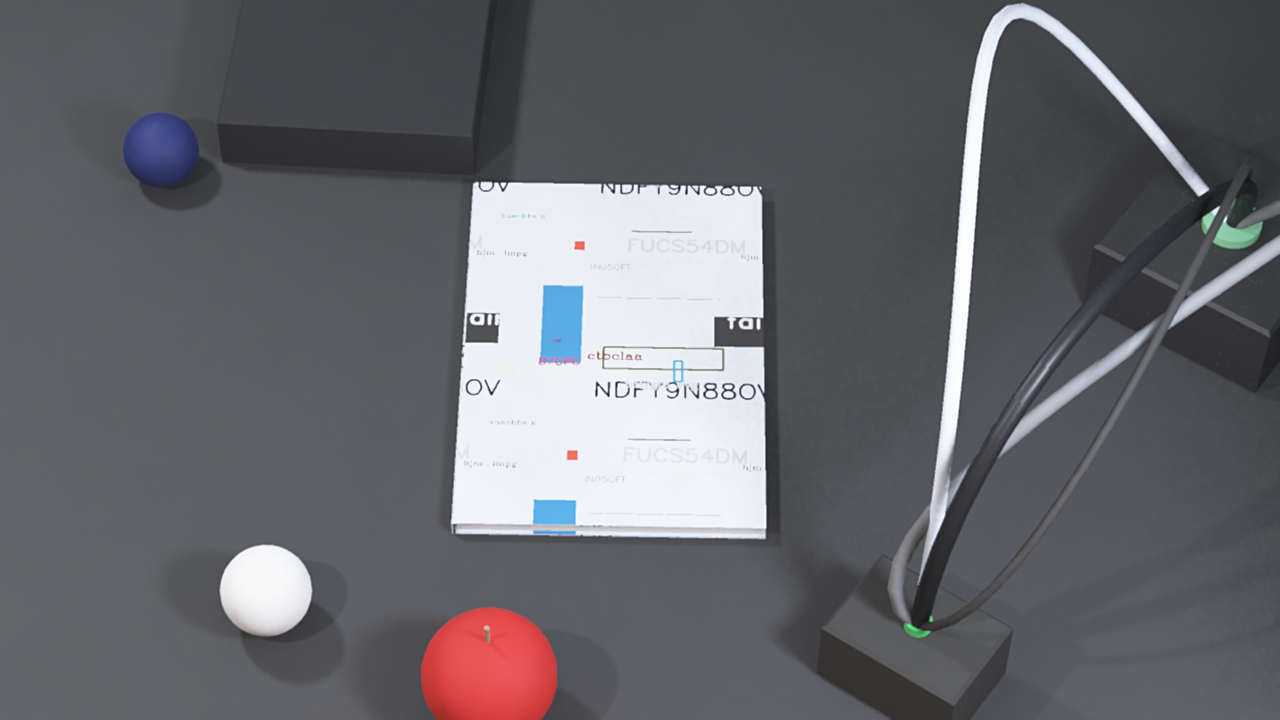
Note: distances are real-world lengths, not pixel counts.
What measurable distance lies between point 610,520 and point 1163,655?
27.2 centimetres

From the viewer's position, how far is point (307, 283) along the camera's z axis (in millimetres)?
1601

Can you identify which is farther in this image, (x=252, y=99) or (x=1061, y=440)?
(x=252, y=99)

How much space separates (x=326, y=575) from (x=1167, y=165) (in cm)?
48.3

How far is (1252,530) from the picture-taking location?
4.942 feet

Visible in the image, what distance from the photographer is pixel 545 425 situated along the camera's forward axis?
1.532 metres

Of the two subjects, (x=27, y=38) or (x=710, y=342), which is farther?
(x=27, y=38)

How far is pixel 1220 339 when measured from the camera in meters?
1.547

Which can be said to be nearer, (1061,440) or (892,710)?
(892,710)

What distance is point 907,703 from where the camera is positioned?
1417mm

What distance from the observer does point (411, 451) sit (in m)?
1.532

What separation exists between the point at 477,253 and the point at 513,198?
4.2 centimetres

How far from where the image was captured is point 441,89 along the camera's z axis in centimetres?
164.6

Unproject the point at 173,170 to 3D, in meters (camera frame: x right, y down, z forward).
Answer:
(-0.245, -0.100, 1.619)

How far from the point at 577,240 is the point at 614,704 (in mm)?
281

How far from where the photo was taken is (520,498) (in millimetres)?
1503

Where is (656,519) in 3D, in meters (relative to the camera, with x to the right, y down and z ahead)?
(0.008, 0.077, 1.496)
